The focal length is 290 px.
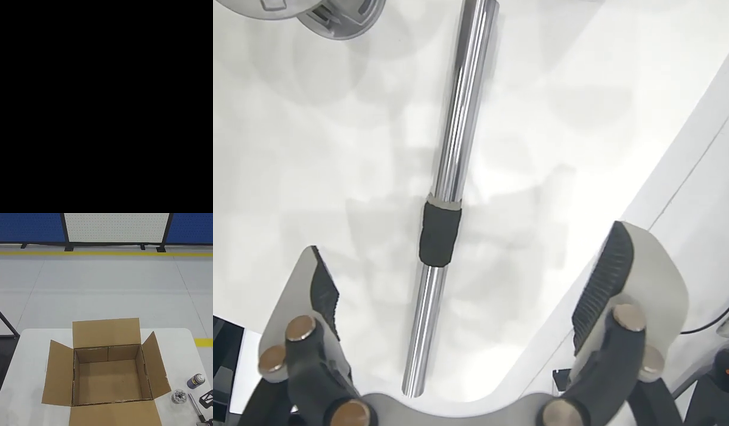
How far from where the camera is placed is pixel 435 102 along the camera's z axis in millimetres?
143

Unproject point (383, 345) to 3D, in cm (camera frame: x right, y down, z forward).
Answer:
(-5.9, 9.0, 18.9)

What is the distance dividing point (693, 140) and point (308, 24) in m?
0.916

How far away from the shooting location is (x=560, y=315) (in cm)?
85.9

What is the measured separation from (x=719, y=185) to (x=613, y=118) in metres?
0.899

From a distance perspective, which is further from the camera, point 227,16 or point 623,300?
point 227,16

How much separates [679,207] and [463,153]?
88.5cm

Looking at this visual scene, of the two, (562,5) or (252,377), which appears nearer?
(562,5)

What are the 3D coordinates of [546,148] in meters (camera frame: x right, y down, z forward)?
(0.039, -0.032, 0.152)

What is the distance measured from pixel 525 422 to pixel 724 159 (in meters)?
1.007

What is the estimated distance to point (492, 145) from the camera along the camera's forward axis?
15.1cm

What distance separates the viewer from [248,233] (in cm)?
16.3

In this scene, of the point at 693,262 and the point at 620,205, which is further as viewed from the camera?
the point at 693,262

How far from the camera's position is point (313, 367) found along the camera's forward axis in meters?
0.069

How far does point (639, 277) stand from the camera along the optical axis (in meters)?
0.082

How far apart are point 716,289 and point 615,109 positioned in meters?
1.069

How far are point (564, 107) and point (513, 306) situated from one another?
0.122 m

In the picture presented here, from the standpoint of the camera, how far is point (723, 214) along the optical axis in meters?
0.809

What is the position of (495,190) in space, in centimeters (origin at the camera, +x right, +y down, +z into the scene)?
(1.2, -1.0, 15.8)

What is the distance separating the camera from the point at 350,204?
0.159 meters

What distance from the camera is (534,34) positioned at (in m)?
0.135

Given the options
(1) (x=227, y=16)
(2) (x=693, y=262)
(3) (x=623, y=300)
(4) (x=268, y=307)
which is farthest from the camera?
(2) (x=693, y=262)

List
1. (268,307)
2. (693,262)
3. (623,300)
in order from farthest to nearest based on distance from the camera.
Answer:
(693,262), (268,307), (623,300)
